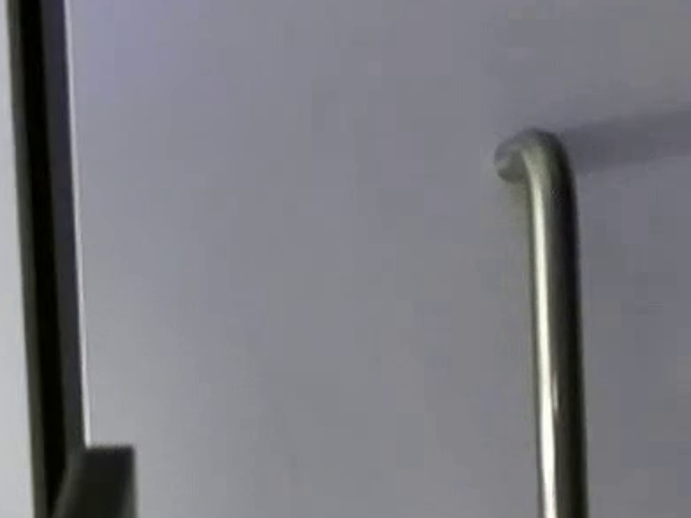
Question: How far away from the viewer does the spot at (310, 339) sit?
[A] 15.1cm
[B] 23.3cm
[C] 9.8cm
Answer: B

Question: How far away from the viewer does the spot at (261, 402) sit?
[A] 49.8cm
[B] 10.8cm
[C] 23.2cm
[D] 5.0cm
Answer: C

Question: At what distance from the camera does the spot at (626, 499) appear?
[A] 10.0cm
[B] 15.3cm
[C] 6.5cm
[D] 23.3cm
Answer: D

